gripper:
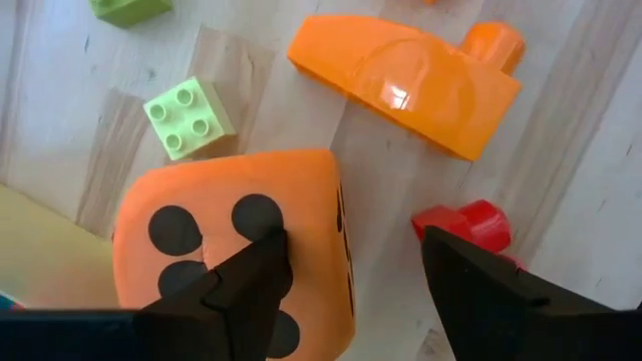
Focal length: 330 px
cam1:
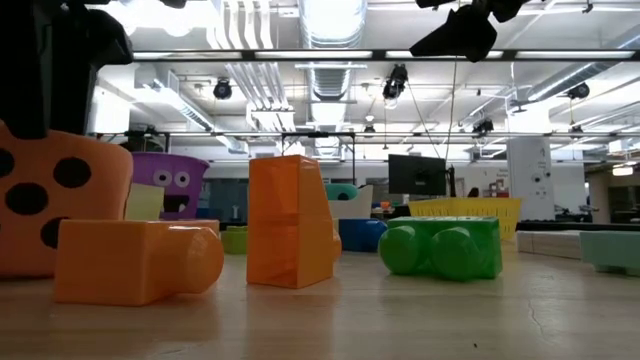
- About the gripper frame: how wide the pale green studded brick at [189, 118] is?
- Maybe 3.4 cm.
